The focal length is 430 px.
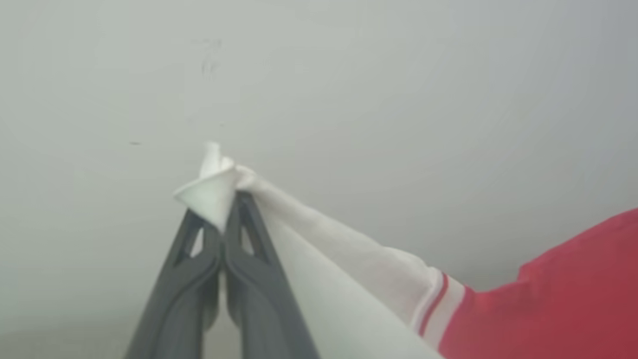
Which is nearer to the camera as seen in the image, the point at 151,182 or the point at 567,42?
the point at 151,182

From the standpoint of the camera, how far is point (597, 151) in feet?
2.312

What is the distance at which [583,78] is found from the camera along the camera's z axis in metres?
0.659

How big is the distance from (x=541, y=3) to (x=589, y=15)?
7.5 centimetres

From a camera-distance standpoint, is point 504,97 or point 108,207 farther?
point 504,97

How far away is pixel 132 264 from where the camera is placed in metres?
0.573

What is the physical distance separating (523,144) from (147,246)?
0.562 metres

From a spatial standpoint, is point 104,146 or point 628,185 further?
point 628,185

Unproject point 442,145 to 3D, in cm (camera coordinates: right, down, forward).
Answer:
(17.3, -4.9, 63.9)

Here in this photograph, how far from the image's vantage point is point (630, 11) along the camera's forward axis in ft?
2.109

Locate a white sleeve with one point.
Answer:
[214, 187]

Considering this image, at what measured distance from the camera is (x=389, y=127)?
61.0cm

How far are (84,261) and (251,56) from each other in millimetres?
370

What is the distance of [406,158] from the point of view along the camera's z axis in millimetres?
631

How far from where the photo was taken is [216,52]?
1.703ft

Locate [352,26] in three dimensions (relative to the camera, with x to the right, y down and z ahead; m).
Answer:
(0.043, -0.197, 0.554)

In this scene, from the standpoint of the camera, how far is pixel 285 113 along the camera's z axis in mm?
566

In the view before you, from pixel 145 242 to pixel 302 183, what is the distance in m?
0.239
